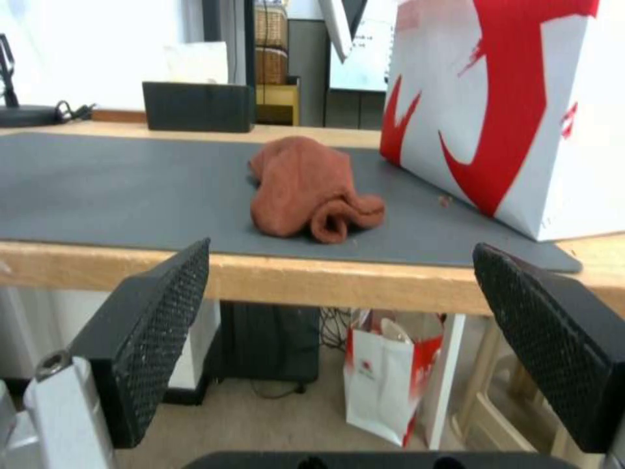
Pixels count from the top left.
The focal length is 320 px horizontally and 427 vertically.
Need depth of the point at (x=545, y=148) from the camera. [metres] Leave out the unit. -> 0.260
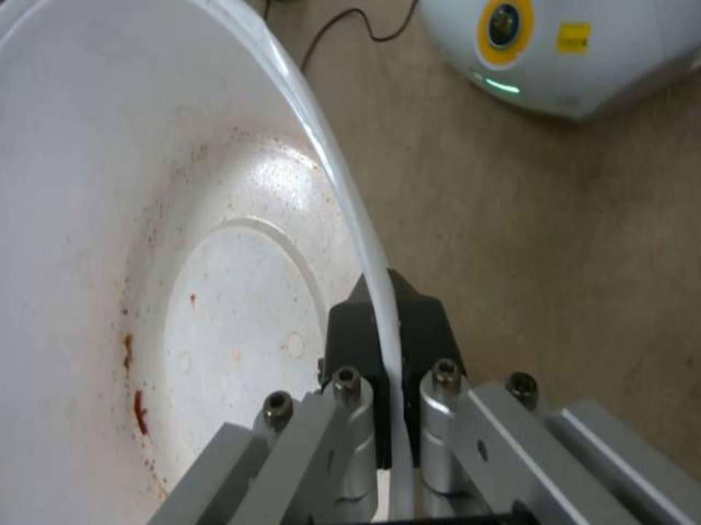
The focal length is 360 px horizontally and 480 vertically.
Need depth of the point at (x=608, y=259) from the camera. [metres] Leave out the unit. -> 0.688
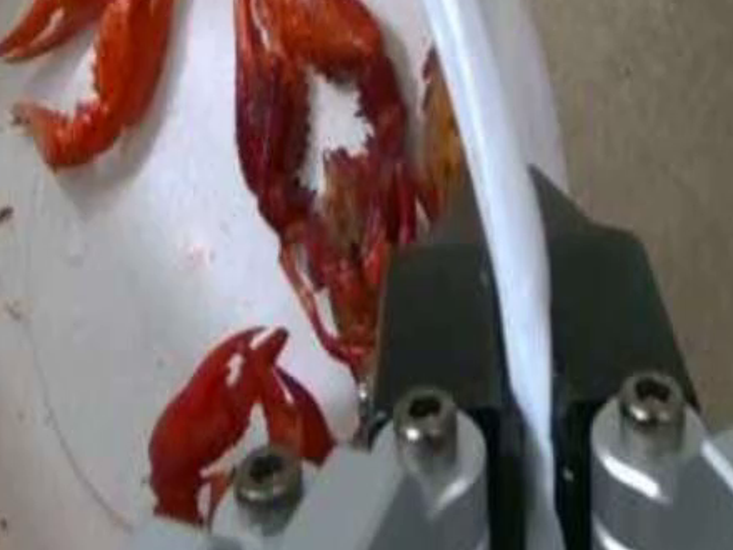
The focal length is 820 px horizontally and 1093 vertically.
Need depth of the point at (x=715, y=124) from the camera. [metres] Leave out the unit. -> 0.685
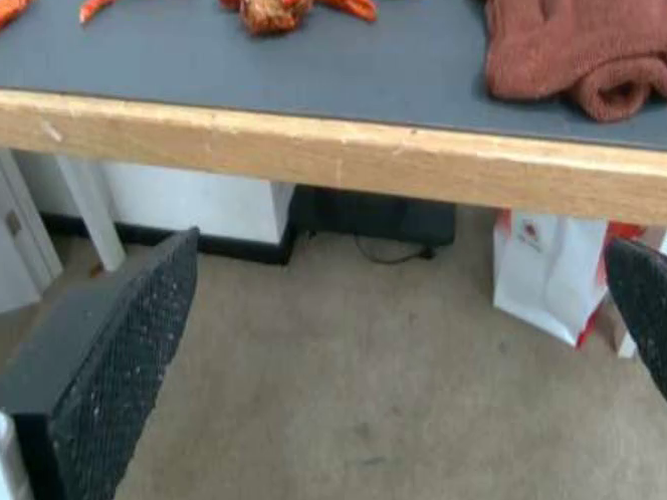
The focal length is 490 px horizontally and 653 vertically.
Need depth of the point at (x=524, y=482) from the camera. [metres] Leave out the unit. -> 0.926
